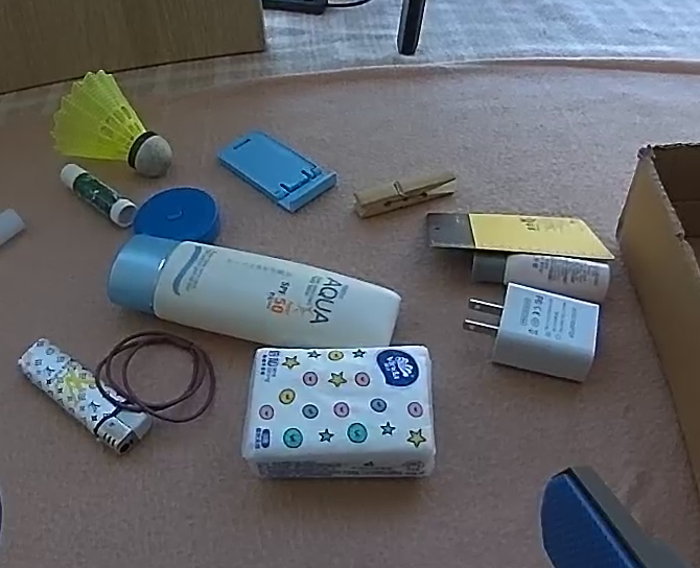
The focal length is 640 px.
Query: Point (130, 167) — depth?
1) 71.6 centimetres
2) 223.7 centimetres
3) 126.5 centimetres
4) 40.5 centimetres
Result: 4
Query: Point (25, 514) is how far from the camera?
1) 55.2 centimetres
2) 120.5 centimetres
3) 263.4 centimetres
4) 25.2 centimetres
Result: 4
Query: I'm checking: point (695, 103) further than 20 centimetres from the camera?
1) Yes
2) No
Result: 1
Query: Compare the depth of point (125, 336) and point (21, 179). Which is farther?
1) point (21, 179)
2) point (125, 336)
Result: 1
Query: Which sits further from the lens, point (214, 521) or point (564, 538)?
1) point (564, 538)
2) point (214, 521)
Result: 2
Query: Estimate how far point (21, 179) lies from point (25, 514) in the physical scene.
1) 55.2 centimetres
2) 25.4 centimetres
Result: 2
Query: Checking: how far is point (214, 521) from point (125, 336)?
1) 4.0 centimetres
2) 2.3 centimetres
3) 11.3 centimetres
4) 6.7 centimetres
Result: 3
